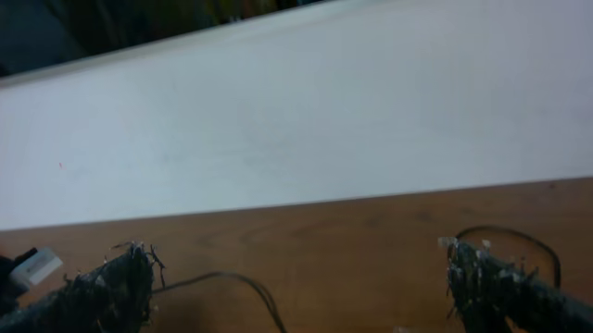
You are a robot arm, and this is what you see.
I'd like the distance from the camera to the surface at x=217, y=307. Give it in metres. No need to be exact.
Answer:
Roughly 0.44 m.
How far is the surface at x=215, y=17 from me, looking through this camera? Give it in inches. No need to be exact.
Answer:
Depth: 24 in.
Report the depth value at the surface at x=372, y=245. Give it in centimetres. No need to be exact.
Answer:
49 cm or so.
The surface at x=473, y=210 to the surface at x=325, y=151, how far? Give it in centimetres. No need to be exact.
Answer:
Straight line: 28 cm.
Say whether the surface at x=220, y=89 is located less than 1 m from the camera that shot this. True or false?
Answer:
true
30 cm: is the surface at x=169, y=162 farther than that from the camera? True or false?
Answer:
true
